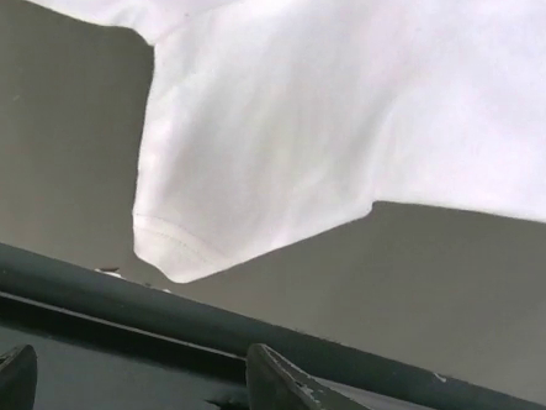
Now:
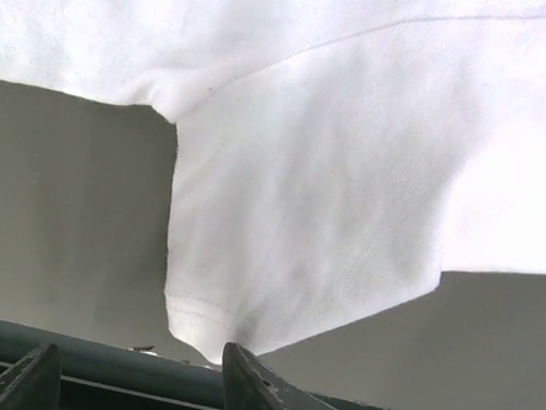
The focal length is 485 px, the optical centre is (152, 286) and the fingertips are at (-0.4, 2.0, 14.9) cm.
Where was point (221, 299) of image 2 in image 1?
[183, 220]
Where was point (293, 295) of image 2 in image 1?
[248, 217]
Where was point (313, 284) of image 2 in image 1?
[265, 206]
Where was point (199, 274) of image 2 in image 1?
[165, 196]
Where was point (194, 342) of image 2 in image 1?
[156, 262]
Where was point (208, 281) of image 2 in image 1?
[173, 203]
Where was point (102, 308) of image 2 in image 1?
[71, 220]
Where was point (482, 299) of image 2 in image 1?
[407, 226]
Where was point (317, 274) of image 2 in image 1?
[269, 197]
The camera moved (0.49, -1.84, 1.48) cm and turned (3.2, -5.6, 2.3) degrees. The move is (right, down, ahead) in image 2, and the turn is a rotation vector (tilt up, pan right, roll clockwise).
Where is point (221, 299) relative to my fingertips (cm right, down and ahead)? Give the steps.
Match in image 1: (183, 220)
Lens distortion: small
Without the rotation = (183, 220) rotated by (-3.2, 5.6, -2.3) degrees = (229, 245)
Disparity in y = 245 - 299 = -54 px
Pixels from centre = 245 - 286 = -41 px
Depth = (focal length · move down - pixels from centre · move ahead) / disparity = (485 · (-1.84) - (-41) · 1.48) / (-54) = (-892.4 - (-60.68)) / (-54) = -831.72 / (-54) = 15.4 cm
Right of the camera = (x - centre x) · depth / focal length = (221 - 152) · 15.4 / 485 = 2.2 cm
Down from the camera = (y - centre y) · depth / focal length = (299 - 286) · 15.4 / 485 = 0.4 cm
Offset = (right, down, depth) - fingertips = (2.2, 0.4, 15.4) - (-0.4, 2.0, 14.9) = (2.6, -1.6, 0.5) cm
If I closed now, would that point be between the fingertips? no
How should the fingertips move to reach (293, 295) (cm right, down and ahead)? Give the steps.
Match in image 1: (248, 217)
Lens distortion: small
Without the rotation = (248, 217) rotated by (-3.2, 5.6, -2.3) degrees = (295, 238)
Disparity in y = 238 - 295 = -57 px
Pixels from centre = 238 - 286 = -48 px
Depth = (focal length · move down - pixels from centre · move ahead) / disparity = (485 · (-1.84) - (-48) · 1.48) / (-57) = (-892.4 - (-71.04)) / (-57) = -821.36 / (-57) = 14.4 cm
Right of the camera = (x - centre x) · depth / focal length = (293 - 152) · 14.4 / 485 = 4.2 cm
Down from the camera = (y - centre y) · depth / focal length = (295 - 286) · 14.4 / 485 = 0.3 cm
Offset = (right, down, depth) - fingertips = (4.2, 0.3, 14.4) - (-0.4, 2.0, 14.9) = (4.6, -1.7, -0.5) cm
If I closed now, would that point be between the fingertips? maybe
